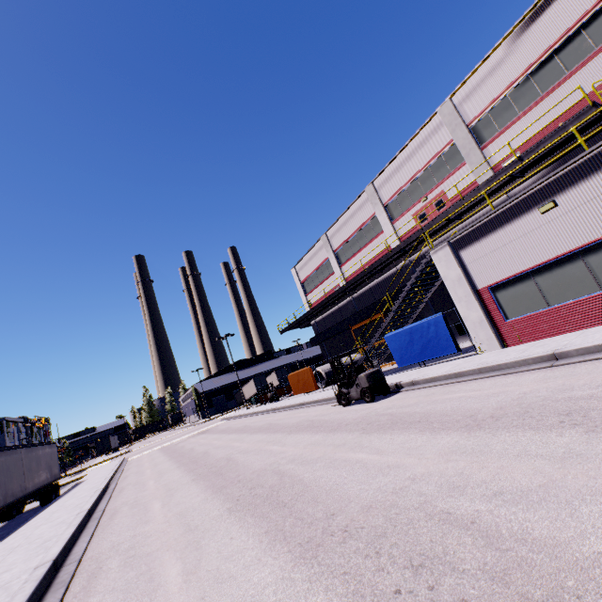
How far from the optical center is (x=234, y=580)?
3.63m

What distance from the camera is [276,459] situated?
873cm

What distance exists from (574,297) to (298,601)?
12093mm

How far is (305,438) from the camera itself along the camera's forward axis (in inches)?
396

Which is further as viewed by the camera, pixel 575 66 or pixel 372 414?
pixel 575 66

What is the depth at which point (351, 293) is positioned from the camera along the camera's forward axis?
101ft

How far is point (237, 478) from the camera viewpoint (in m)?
8.24

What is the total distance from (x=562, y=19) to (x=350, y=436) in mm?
21896

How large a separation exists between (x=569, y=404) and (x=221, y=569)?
5957 millimetres

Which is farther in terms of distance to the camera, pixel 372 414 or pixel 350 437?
pixel 372 414

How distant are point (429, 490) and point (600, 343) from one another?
251 inches

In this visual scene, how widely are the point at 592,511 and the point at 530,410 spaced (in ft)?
10.4

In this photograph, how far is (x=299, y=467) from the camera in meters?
7.18

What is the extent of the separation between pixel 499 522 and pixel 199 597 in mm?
3470

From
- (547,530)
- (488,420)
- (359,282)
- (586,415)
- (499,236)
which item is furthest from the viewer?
(359,282)

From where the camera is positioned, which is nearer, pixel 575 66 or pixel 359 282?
pixel 575 66

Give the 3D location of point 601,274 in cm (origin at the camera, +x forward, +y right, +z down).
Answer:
(948, 946, -84)

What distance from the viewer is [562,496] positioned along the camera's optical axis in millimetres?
3010

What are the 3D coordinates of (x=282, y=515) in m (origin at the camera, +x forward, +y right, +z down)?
(4.90, -0.30, 3.50)

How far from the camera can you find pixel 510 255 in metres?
11.4

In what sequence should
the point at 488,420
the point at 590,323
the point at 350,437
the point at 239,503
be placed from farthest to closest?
the point at 590,323 > the point at 350,437 > the point at 239,503 > the point at 488,420

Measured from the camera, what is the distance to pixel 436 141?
20938 mm

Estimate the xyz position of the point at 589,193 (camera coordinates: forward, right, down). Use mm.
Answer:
(9281, 8890, -3321)
